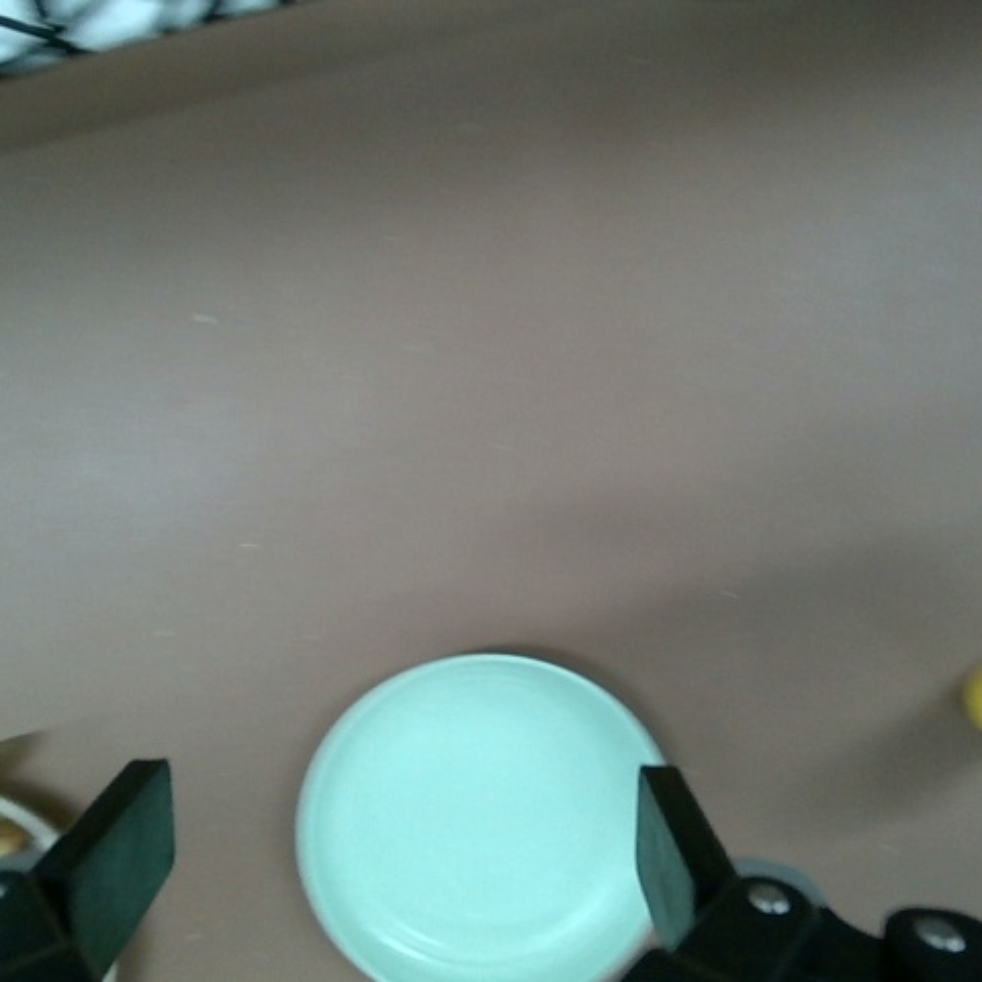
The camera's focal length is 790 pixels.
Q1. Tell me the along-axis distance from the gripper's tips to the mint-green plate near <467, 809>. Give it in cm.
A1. 26 centimeters.

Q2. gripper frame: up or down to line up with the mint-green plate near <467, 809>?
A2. Down.

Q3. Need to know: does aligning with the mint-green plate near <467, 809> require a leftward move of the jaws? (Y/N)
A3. N.

